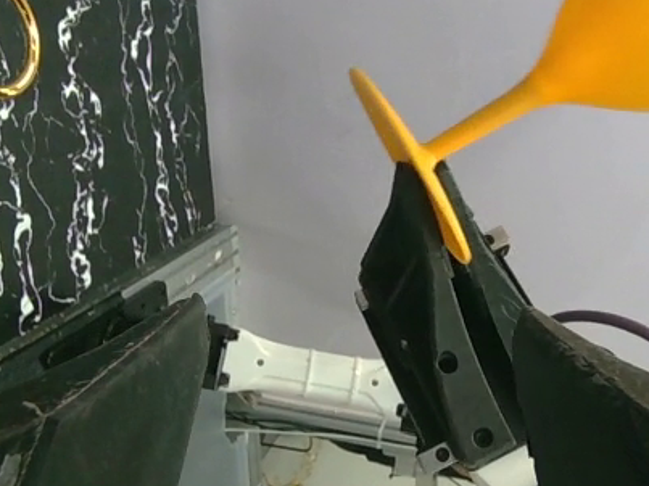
(1) Does the point at (208, 226) fall at a range of less than 70 inches from the camera?
Solution: Yes.
(2) I need to know which of the point at (260, 356) and the point at (363, 218) is farther from the camera.
Solution: The point at (363, 218).
(3) In three-dimensional space, how far apart are the point at (363, 218) and the point at (208, 226)? A rough figure will do.
Solution: 9 inches.
